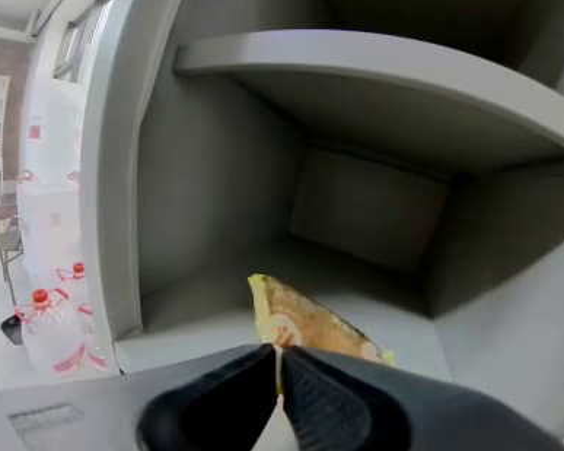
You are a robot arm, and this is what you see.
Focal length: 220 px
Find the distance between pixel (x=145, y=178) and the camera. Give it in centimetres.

14.5 centimetres

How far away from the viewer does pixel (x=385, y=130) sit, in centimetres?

24.0 centimetres

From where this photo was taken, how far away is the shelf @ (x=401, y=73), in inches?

3.4 inches

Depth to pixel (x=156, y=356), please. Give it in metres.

0.121 metres

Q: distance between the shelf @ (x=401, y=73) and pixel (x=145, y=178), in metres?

0.171 metres

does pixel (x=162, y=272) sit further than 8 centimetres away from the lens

yep

